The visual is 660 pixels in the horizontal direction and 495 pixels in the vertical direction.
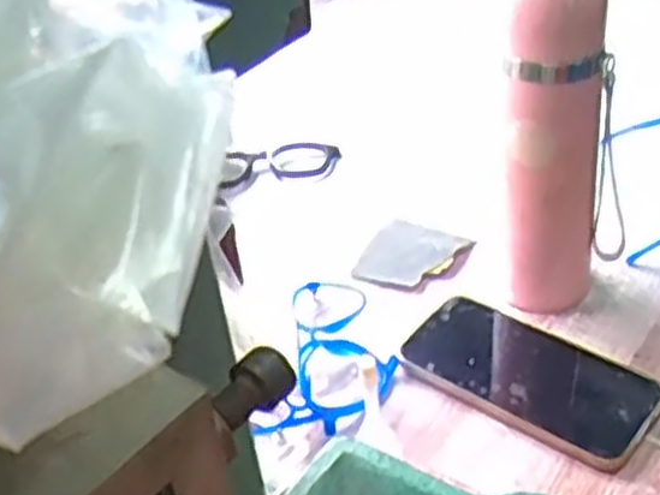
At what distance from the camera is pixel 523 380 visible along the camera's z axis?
1.878ft

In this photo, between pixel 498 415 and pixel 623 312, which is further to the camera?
pixel 623 312

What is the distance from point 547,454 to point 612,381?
0.074 metres

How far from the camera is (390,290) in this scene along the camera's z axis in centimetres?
65.9

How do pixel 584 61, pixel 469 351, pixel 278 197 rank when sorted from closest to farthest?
pixel 584 61 < pixel 469 351 < pixel 278 197

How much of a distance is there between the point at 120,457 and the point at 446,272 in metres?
0.547

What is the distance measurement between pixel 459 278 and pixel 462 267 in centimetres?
1.2

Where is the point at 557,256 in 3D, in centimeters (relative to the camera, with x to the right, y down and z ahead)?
(15.4, 0.6, 61.3)

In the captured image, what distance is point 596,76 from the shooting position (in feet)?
1.735

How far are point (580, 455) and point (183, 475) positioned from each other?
41.5cm

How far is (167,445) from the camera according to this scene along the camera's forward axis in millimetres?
153

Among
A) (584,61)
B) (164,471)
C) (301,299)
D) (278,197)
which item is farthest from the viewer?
(278,197)

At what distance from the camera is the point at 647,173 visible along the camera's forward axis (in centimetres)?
80.0

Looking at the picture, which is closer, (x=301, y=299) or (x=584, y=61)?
(x=584, y=61)

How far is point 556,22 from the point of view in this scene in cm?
51.4

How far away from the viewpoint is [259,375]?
0.182 m

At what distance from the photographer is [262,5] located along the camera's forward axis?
0.265 m

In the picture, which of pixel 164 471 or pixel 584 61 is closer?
pixel 164 471

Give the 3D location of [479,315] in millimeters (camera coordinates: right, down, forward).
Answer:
(102, 47, 626)

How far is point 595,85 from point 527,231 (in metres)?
0.117

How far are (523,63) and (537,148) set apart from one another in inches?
2.21

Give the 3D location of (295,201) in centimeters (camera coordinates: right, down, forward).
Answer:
(-3.0, -4.1, 80.6)

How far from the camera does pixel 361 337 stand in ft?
1.996
